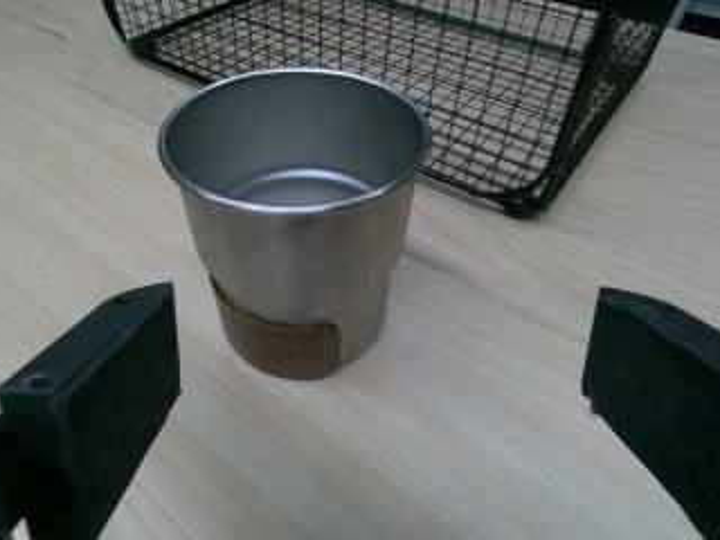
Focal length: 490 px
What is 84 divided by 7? 84 divided by 7 is 12.
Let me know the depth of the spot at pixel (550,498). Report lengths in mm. 158
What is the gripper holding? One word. Nothing
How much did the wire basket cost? I can't tell the basket's price from the photo.
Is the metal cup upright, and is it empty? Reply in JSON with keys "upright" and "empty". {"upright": true, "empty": true}
